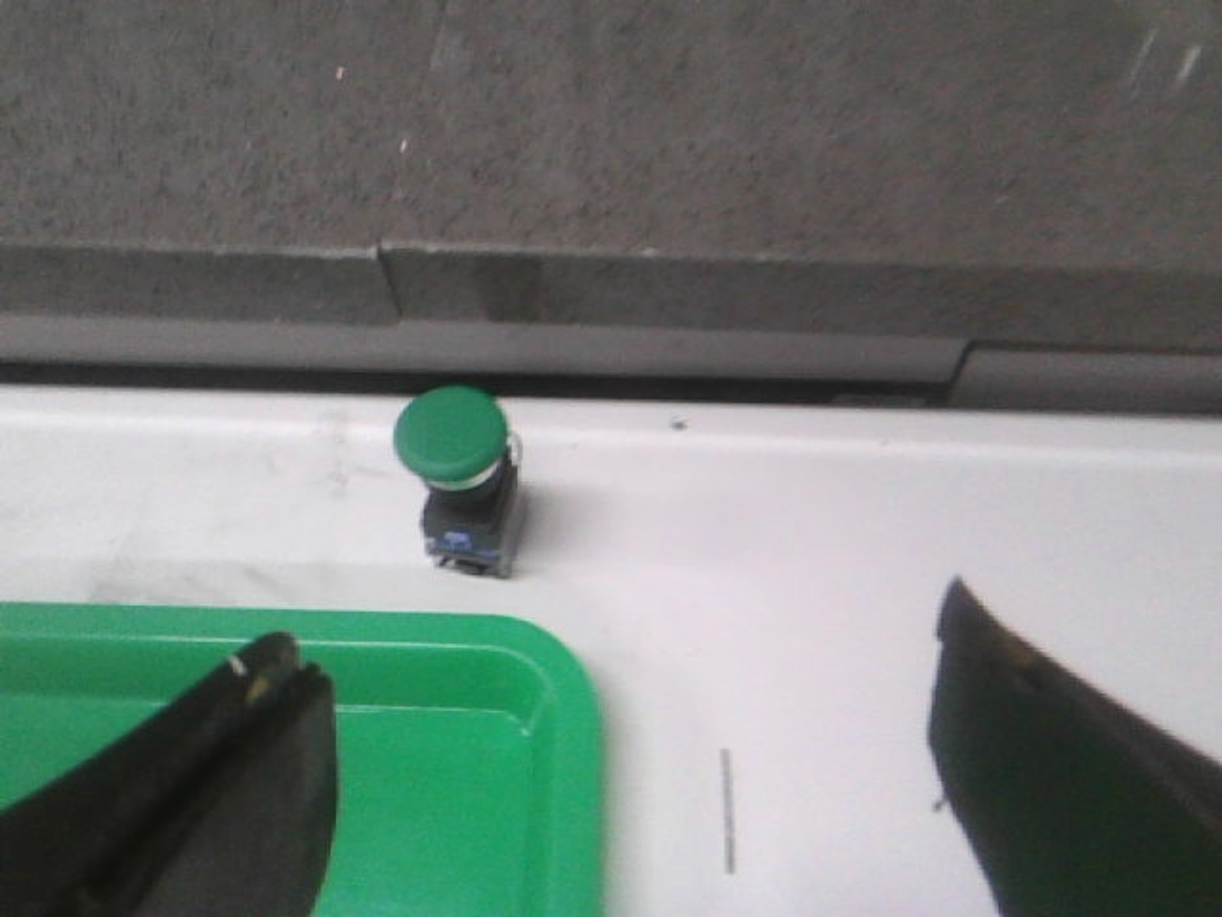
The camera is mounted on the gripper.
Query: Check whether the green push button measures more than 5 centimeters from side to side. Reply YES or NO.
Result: NO
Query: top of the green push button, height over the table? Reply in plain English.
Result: Its top is 7.5 centimeters up.
